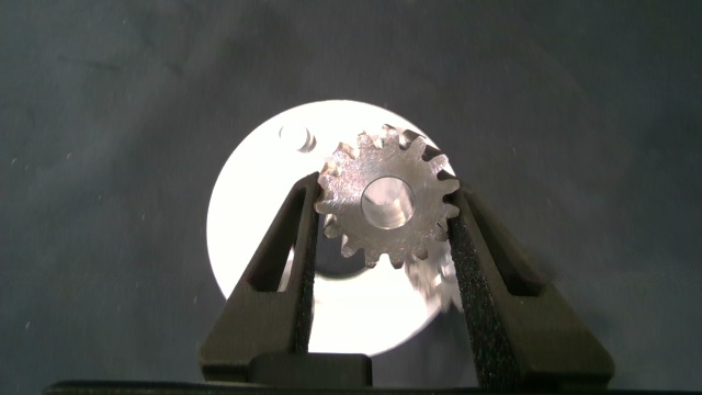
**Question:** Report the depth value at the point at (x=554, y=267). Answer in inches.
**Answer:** approximately 8.1 inches

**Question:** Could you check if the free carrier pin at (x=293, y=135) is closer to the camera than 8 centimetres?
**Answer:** no

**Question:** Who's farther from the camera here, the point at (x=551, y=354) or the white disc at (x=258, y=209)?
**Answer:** the white disc at (x=258, y=209)

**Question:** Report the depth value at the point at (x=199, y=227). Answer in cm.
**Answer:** approximately 19.3 centimetres

